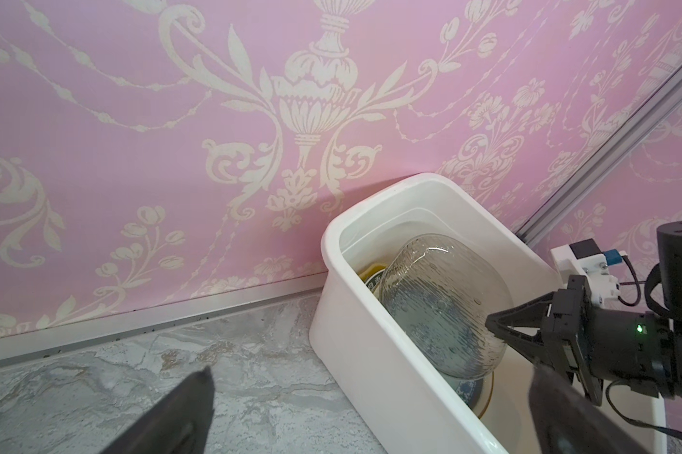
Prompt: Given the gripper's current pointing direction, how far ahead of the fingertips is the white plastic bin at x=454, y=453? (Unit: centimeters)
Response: ~8.6 centimeters

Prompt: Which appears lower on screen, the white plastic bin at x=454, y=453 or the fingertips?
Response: the white plastic bin at x=454, y=453

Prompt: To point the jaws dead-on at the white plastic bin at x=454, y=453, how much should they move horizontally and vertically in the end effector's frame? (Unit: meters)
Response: right 0.068 meters; down 0.200 meters

